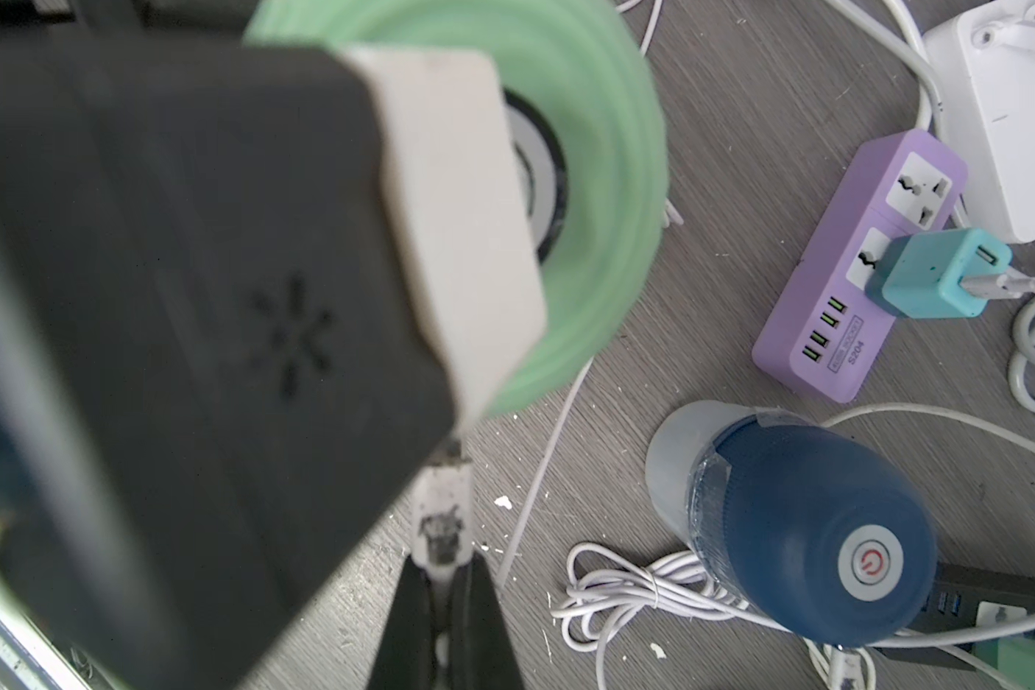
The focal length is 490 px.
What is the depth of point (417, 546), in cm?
8.3
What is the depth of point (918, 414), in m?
0.327
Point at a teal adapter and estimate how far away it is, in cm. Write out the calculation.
Position in the image: (921, 267)
Edges: (937, 231), (941, 318)
Span in the image = sqrt((941 - 937)^2 + (318 - 231)^2) = 87 px
Physical span: about 4.4 cm
Depth = focal length * physical span / span in the image = 490 * 4.4 / 87 = 24.8 cm
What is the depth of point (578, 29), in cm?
7.3
